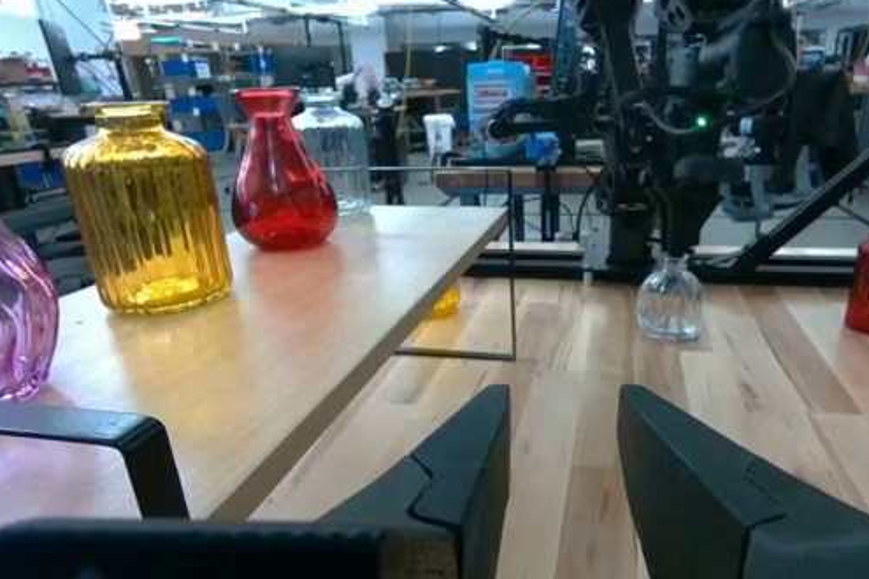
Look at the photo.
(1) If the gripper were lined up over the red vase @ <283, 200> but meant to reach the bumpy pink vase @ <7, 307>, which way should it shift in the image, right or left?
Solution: left
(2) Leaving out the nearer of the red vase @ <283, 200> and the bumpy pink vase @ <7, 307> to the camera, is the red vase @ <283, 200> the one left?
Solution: yes
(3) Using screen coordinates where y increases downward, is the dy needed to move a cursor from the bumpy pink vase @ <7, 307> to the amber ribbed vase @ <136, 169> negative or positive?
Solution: negative
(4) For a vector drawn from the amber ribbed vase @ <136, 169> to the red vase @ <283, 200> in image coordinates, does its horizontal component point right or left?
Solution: right
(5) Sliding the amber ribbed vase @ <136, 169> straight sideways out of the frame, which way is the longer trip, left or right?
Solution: right
